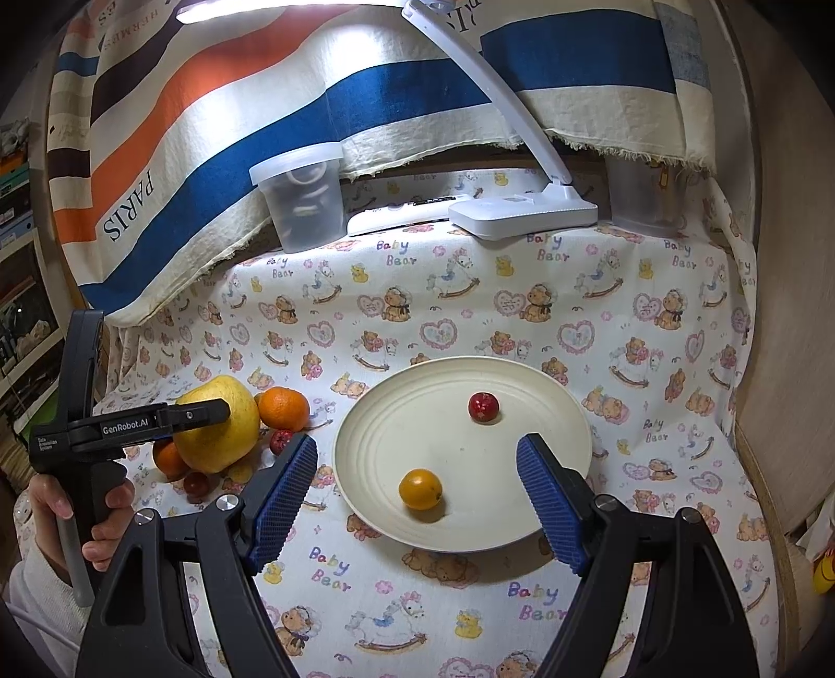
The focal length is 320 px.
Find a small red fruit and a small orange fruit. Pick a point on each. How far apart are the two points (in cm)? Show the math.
Small red fruit: pixel (482, 406), depth ≈ 25.6 cm
Small orange fruit: pixel (418, 488), depth ≈ 18.9 cm
Offset in the image plane ≈ 6.7 cm
Depth offset = 25.6 − 18.9 = 6.7 cm
Straight-line distance = √(offset in the image plane² + depth offset²) = √(6.7² + 6.7²) = 9.5 cm
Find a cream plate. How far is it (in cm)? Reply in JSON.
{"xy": [413, 420], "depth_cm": 27.7}
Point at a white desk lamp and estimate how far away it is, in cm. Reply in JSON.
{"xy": [558, 208], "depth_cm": 23.2}
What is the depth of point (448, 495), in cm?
20.6
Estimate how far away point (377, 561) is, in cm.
17.2
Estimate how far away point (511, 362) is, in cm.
28.7
